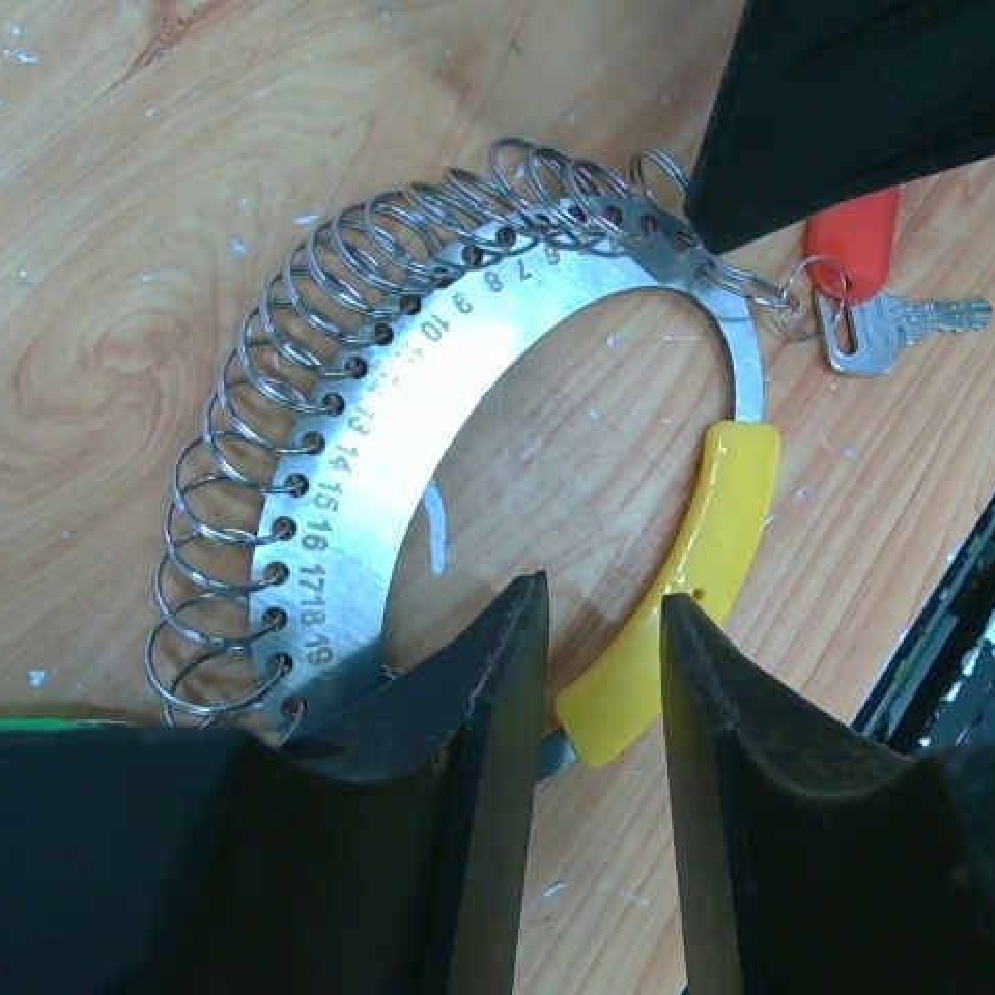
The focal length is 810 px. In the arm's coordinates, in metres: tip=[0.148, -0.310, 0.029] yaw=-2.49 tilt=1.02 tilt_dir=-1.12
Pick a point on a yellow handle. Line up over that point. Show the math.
Yellow handle: pixel (606, 705)
Spot straight below the gripper: (571, 604)
Gap right in the image: about 0.006 m
Gap up in the image: about -0.020 m
Image right, in the arm's axes = (cos(yaw), sin(yaw)) = (cos(-2.49), sin(-2.49)) = (-0.795, -0.606)
Image up, in the arm's axes = (-sin(yaw), cos(yaw)) = (0.606, -0.795)
Move = gap right * image right + gap up * image up = 0.006 * (-0.795, -0.606) + (-0.020) * (0.606, -0.795) = (-0.017, 0.012) m
Target = tip + move = (0.148, -0.310) + (-0.017, 0.012) = (0.131, -0.298) m
Distance to move = sqrt((-0.017)^2 + 0.012^2) = 0.021 m
Lined up before moving (within 0.02 m)? 0.021 >= 0.02, so no
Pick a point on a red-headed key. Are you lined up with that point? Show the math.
Red-headed key: pixel (850, 233)
Spot straight below the gripper: (571, 604)
Gap right in the image: about 0.064 m
Gap up in the image: about 0.089 m
Image right, in the arm's axes = (cos(yaw), sin(yaw)) = (cos(-2.49), sin(-2.49)) = (-0.795, -0.606)
Image up, in the arm's axes = (-sin(yaw), cos(yaw)) = (0.606, -0.795)
Move = gap right * image right + gap up * image up = 0.064 * (-0.795, -0.606) + 0.089 * (0.606, -0.795) = (0.003, -0.110) m
Target = tip + move = (0.148, -0.310) + (0.003, -0.110) = (0.151, -0.420) m
Distance to move = sqrt(0.003^2 + (-0.110)^2) = 0.110 m
Lined up (within 0.02 m)? 0.110 >= 0.02, so no
